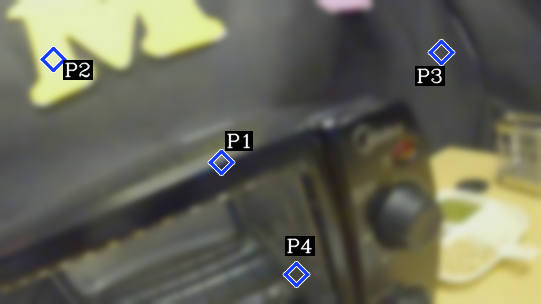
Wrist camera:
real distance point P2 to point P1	48cm
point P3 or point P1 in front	point P1
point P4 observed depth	20cm
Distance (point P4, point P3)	80cm
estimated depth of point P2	40cm
